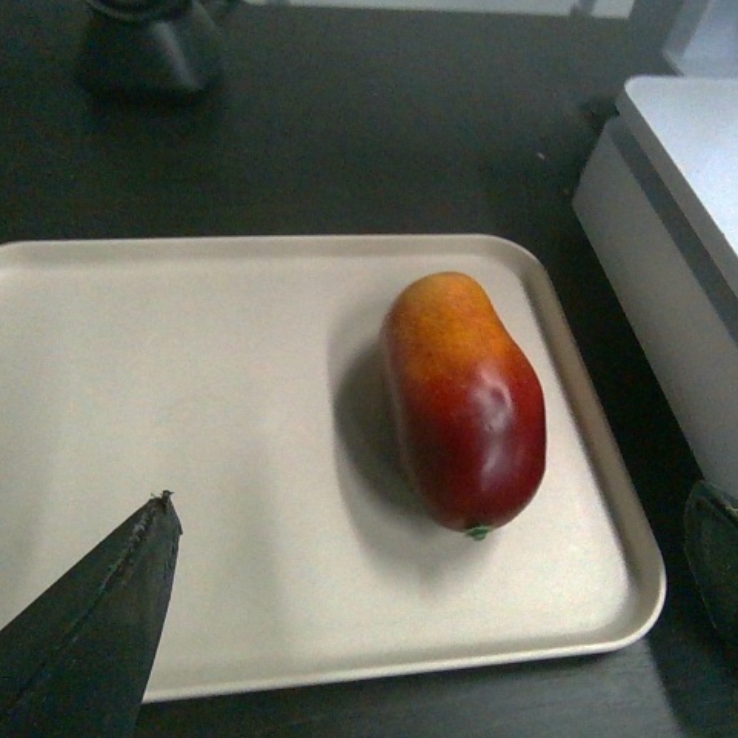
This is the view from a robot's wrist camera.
Comparing the tray with the mango, the nearer to the camera is the mango.
In reality, the mango is 5.7 cm wide.
